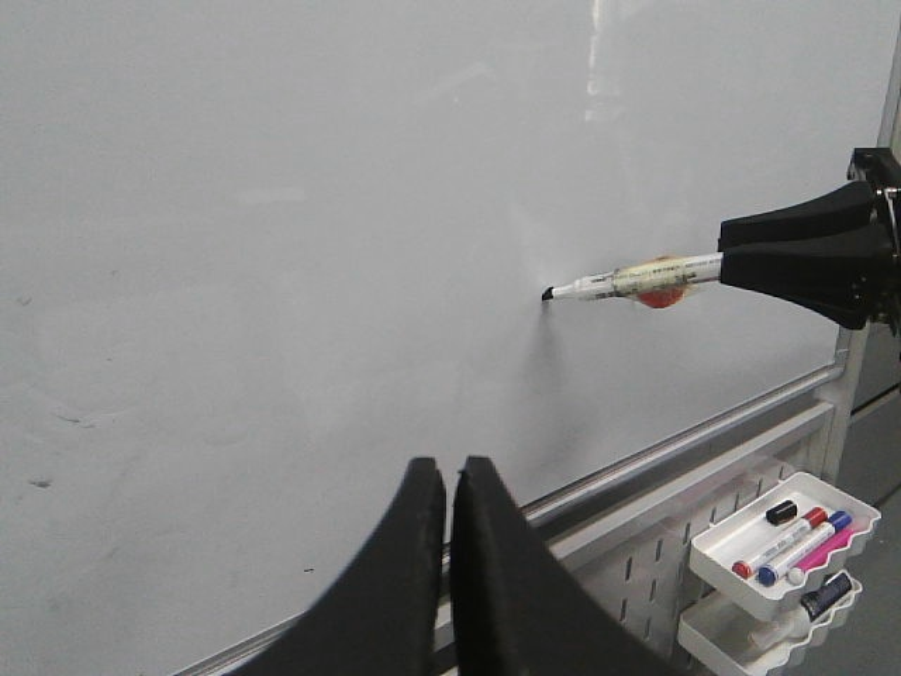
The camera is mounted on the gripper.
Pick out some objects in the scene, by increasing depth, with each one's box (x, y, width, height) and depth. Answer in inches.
1. whiteboard: [0, 0, 898, 676]; 11.8 in
2. pink marker: [787, 528, 70, 56]; 25.1 in
3. white plastic tray: [688, 472, 193, 148]; 25.1 in
4. white plastic tray: [677, 576, 186, 100]; 25.8 in
5. black marker cap: [766, 500, 32, 25]; 27.6 in

